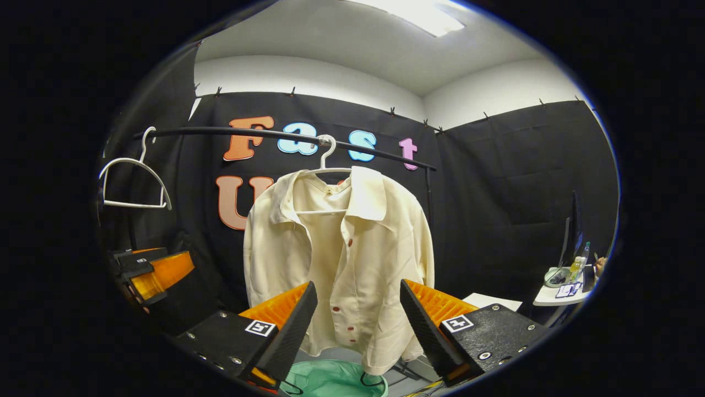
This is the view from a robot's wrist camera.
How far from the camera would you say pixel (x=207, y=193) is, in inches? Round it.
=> 28
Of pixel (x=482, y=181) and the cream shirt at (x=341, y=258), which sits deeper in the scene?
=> pixel (x=482, y=181)
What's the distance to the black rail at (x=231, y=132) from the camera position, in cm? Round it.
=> 28
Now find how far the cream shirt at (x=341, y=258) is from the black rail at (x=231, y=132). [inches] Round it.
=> 15
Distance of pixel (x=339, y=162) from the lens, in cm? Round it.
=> 102
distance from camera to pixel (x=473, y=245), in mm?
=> 1123
